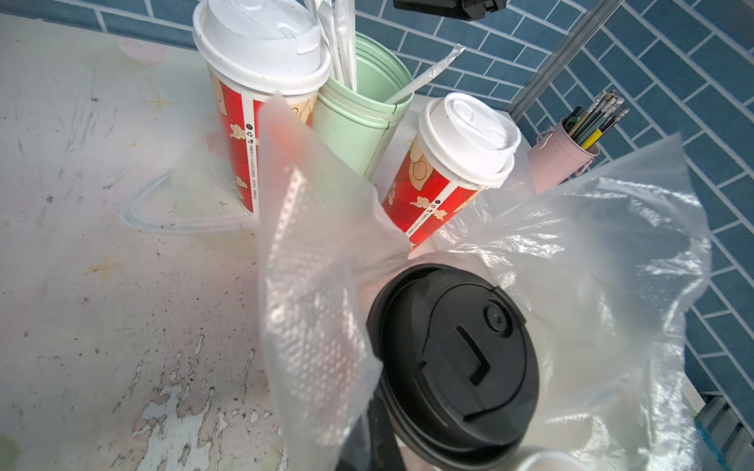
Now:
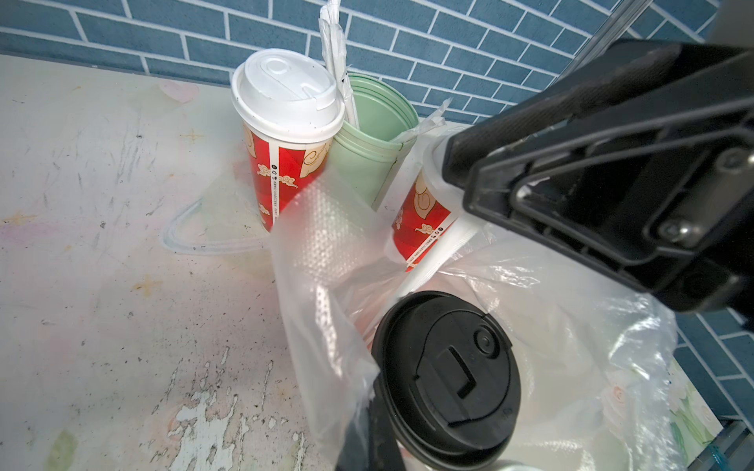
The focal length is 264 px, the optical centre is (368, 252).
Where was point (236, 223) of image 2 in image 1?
[211, 200]
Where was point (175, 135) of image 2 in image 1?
[138, 101]
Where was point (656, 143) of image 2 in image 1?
moved
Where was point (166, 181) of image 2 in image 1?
[127, 151]
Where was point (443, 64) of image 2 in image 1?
[435, 35]
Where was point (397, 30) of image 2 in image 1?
out of view
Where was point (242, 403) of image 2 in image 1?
[220, 397]
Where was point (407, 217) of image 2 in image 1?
[401, 190]
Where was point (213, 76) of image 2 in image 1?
[182, 38]
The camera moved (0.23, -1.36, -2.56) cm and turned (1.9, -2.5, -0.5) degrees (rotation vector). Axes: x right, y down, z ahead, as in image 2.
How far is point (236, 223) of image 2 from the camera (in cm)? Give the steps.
Same point in image 1: (211, 200)
Lens distortion: small
Corrected for the turn = (211, 200) rotated by (-1.9, 2.5, 0.5) degrees = (227, 209)
Parallax in y = 209 - 223 = -14 px
Pixels from centre = 209 - 252 = -43 px
Depth = (focal length · move down - pixels from centre · move ahead) / parallax = (264 · (-1.36) - (-43) · (-2.56)) / (-14) = (-359.04 - 110.08) / (-14) = -469.12 / (-14) = 33.5 cm
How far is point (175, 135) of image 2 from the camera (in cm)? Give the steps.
Same point in image 1: (138, 101)
Lens distortion: small, but non-square pixels can throw off triangulation
Depth ≈ 36.9 cm
